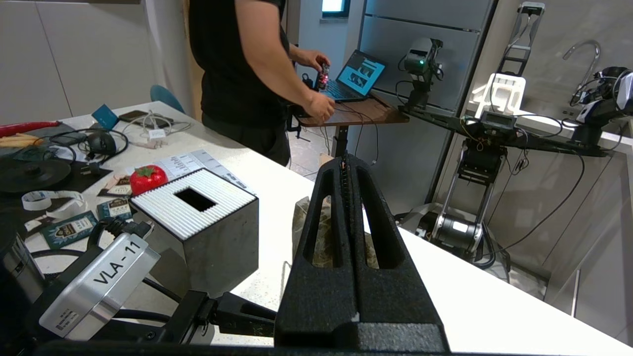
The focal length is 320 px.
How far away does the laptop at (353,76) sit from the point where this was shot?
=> The picture puts the laptop at (353,76) at a depth of 5.5 feet.
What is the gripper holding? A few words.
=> nothing
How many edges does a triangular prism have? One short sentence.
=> A triangular prism has nine edges.
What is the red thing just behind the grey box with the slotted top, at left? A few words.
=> a tomato
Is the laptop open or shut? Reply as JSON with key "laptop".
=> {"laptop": "open"}
